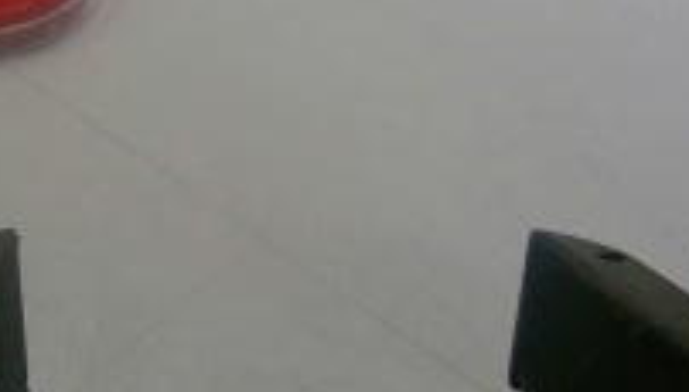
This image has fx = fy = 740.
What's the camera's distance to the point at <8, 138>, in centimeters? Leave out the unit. 20.4
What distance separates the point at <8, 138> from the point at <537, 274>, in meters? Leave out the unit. 0.162
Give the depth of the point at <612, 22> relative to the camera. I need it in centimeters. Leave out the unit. 28.0
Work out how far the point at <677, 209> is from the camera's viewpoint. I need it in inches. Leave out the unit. 8.3
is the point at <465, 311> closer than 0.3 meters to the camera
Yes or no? Yes.
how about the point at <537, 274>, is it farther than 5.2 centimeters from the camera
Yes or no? Yes.
